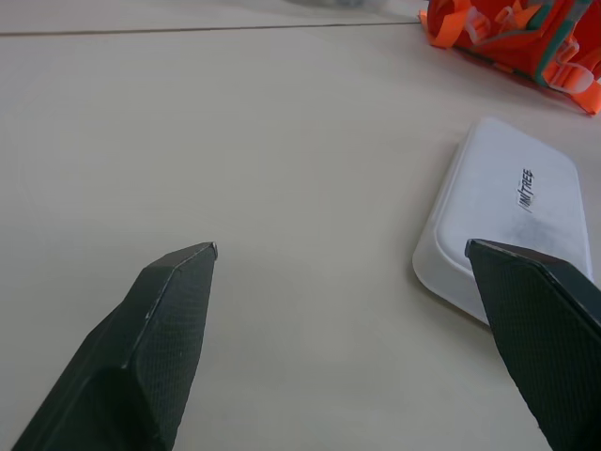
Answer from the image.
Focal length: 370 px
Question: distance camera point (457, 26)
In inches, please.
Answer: approximately 15.1 inches

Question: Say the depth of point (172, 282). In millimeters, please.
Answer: approximately 71 millimeters

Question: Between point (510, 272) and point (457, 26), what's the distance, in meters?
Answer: approximately 0.392 meters

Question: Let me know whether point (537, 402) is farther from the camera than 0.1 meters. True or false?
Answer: false

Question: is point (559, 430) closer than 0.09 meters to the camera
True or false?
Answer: true

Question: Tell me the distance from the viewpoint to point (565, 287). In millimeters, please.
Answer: approximately 67 millimeters

